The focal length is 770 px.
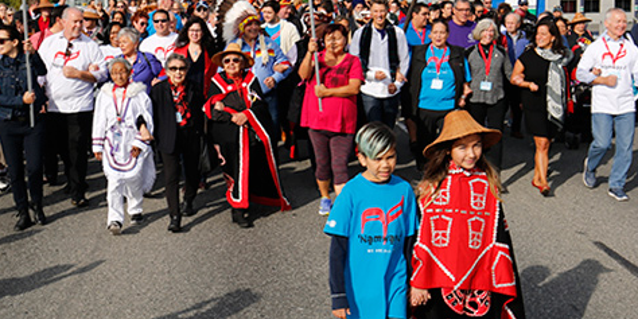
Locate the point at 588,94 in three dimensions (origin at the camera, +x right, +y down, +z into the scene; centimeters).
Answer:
(382, -92, 1112)

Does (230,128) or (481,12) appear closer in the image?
(230,128)

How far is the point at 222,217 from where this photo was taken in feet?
25.2

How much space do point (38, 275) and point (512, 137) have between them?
7.70 m

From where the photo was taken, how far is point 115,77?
7.09m

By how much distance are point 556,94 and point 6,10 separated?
28.2ft

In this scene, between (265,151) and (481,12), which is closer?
(265,151)

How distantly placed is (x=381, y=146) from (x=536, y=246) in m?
3.24

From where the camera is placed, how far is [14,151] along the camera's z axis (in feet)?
23.6

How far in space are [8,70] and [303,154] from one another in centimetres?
450

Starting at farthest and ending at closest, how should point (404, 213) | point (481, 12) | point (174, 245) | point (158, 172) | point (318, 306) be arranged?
1. point (481, 12)
2. point (158, 172)
3. point (174, 245)
4. point (318, 306)
5. point (404, 213)

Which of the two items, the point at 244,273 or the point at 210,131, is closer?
the point at 244,273

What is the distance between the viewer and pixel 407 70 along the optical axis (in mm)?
8803

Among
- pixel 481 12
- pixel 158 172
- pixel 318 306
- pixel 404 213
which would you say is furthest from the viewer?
pixel 481 12

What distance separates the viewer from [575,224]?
7.16 metres

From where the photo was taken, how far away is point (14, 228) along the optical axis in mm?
7196

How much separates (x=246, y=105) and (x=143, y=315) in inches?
114

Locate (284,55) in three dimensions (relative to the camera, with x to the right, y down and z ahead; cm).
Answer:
(-39, -117, 869)

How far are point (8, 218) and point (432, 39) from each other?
4776mm

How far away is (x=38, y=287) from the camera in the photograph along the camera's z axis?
563 centimetres

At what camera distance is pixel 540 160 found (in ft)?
27.6

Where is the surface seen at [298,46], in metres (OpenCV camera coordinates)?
(-0.25, -1.38, 9.35)

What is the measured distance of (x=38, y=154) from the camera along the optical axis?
7.30 meters
